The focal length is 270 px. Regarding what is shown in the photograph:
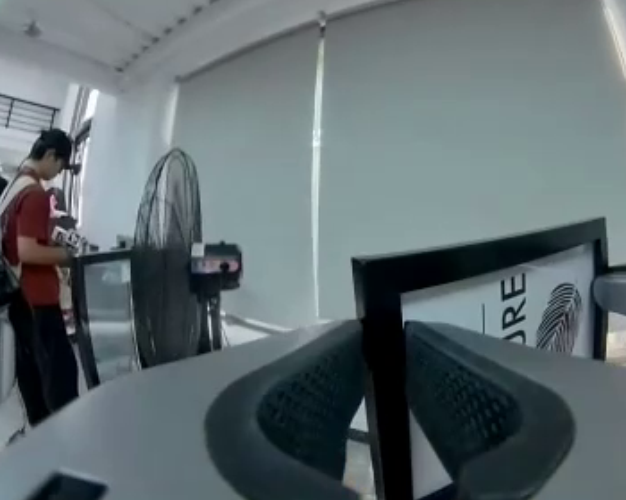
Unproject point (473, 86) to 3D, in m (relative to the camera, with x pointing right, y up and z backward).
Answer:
(0.849, 0.887, -1.121)

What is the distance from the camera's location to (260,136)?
2.01 metres

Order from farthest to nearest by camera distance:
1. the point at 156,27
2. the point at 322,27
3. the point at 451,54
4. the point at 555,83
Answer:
the point at 156,27 > the point at 322,27 > the point at 451,54 > the point at 555,83

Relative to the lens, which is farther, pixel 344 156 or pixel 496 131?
pixel 344 156

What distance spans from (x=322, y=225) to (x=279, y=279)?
549 mm

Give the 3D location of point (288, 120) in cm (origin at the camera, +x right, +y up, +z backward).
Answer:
(-20.7, 92.1, -184.2)

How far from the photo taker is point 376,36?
1.39 m

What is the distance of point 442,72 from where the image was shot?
3.938ft

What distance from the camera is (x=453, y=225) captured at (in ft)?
4.25

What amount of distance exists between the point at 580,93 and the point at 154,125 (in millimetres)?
3713

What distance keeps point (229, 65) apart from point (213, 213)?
4.514 feet

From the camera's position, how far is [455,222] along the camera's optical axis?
128.6 centimetres

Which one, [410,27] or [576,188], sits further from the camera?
[410,27]

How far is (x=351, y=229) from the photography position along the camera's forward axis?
163.7 cm

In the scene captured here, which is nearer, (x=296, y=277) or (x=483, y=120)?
(x=483, y=120)

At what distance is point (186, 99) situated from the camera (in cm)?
260.3

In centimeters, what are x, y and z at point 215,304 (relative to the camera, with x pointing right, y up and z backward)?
(-37.9, -21.6, -109.0)

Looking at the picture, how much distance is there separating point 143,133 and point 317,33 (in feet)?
7.41

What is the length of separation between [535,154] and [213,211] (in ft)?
7.97

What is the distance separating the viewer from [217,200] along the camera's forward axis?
2.36 metres

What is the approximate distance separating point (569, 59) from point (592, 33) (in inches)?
10.62

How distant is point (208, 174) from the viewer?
7.903ft

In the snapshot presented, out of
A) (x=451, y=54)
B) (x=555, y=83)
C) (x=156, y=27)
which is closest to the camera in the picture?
(x=555, y=83)
